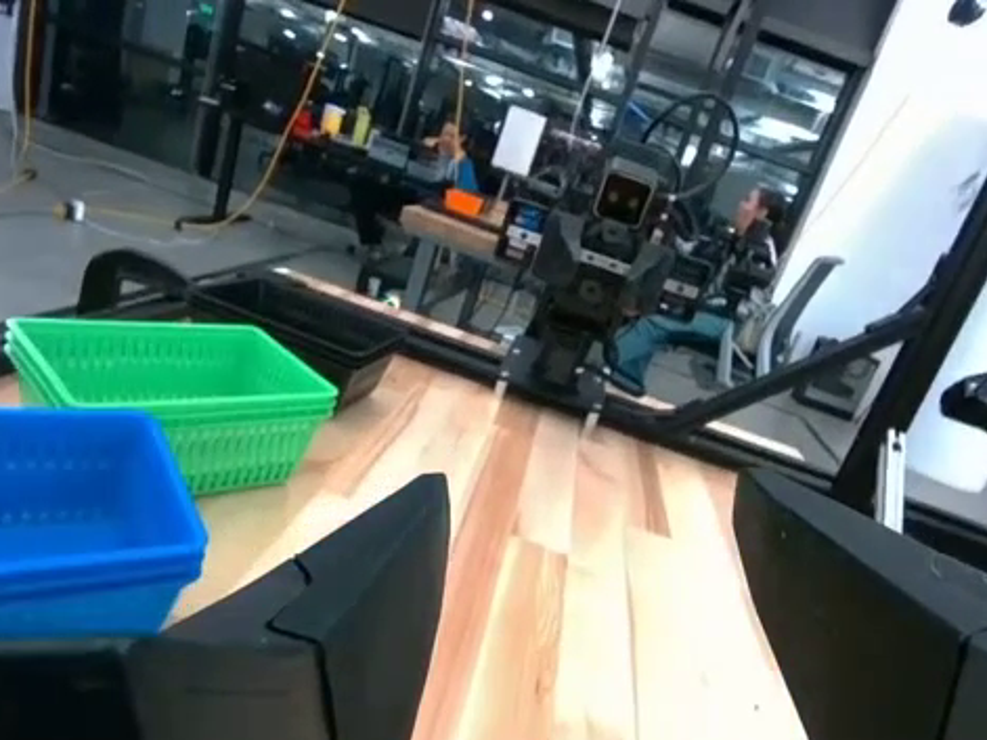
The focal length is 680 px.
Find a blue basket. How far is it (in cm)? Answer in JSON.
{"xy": [30, 531], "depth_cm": 31.8}
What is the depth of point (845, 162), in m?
4.784
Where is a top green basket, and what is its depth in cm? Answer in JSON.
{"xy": [166, 367], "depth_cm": 45.5}
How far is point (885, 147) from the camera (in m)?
4.676
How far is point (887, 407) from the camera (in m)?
0.762
